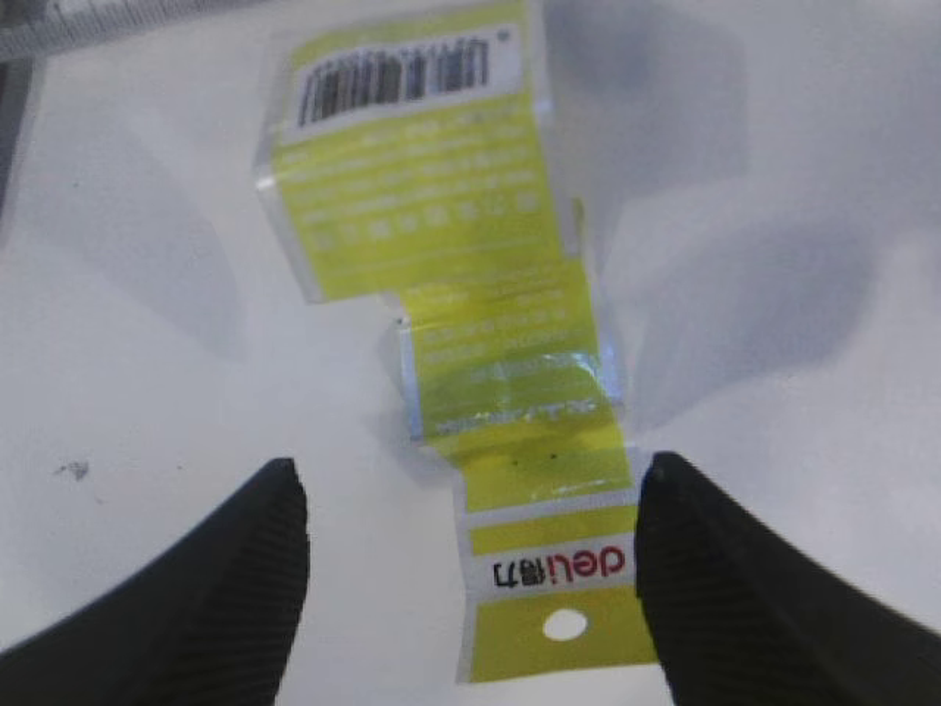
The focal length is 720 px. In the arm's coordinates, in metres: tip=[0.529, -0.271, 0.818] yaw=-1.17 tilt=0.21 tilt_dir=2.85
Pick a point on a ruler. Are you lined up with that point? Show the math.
Ruler: pixel (37, 28)
Spot straight below the gripper: (472, 442)
Offset right in the image: about -0.071 m
Offset up in the image: about 0.064 m
Image right, in the arm's axes = (cos(yaw), sin(yaw)) = (cos(-1.17), sin(-1.17)) = (0.390, -0.921)
Image up, in the arm's axes = (-sin(yaw), cos(yaw)) = (0.921, 0.390)
Move = offset right * image right + offset up * image up = -0.071 * (0.390, -0.921) + 0.064 * (0.921, 0.390) = (0.031, 0.090) m
Target = tip + move = (0.529, -0.271) + (0.031, 0.090) = (0.560, -0.181) m
Length of the move = sqrt(0.031^2 + 0.090^2) = 0.095 m
Lined up (within 0.02 m)? 0.095 >= 0.02, so no
